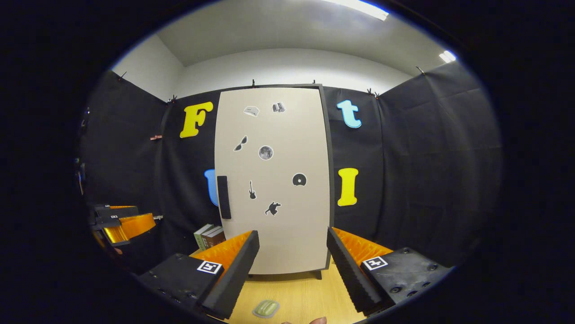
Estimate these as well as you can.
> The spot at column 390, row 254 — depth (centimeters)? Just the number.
6
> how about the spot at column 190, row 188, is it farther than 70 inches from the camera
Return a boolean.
false
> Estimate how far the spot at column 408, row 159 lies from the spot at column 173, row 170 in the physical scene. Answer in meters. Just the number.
1.65
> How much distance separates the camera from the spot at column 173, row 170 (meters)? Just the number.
0.84
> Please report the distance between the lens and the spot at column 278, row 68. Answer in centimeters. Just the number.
109
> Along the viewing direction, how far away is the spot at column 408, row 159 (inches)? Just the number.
28
